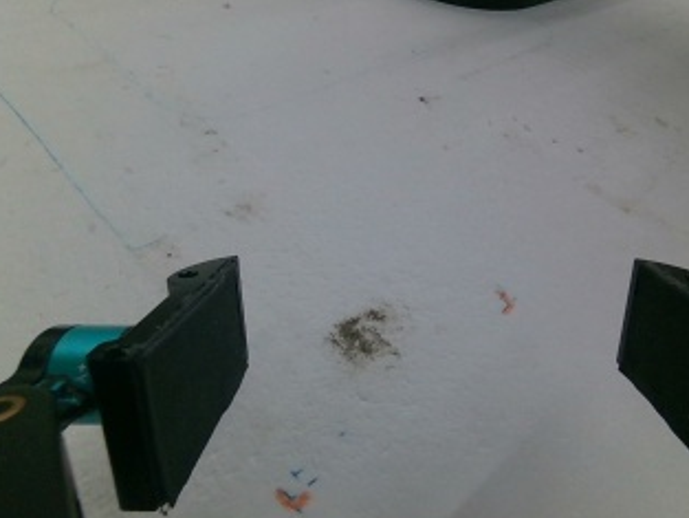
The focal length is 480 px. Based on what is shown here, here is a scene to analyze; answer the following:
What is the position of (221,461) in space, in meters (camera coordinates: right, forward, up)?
(-0.034, 0.134, -0.056)

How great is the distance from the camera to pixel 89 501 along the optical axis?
123 millimetres

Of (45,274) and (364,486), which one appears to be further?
(45,274)

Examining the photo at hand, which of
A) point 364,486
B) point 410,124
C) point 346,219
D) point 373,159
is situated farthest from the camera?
point 410,124

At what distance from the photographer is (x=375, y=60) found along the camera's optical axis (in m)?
0.293

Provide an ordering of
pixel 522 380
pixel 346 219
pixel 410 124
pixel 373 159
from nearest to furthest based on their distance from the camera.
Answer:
pixel 522 380 < pixel 346 219 < pixel 373 159 < pixel 410 124

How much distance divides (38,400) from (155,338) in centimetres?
1.6

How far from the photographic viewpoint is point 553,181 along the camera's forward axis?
0.225 metres

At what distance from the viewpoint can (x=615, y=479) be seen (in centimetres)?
13.6

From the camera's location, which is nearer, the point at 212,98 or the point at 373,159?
the point at 373,159

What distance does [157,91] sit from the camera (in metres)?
0.251

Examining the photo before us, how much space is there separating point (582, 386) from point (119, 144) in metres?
0.213

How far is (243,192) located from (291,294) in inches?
2.25

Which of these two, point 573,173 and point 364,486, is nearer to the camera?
point 364,486

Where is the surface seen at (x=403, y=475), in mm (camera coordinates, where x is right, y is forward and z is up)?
(17, 134, -61)

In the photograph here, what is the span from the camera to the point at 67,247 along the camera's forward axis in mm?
180

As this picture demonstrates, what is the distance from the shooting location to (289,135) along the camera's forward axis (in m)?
0.234

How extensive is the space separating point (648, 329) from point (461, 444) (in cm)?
7.2

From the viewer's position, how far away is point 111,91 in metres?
0.248

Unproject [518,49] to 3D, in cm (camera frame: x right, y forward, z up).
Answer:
(12.3, 32.6, 14.7)

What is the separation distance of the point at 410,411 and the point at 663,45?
0.392 meters

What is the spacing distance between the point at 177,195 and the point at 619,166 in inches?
8.58

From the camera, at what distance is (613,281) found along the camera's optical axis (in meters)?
0.186
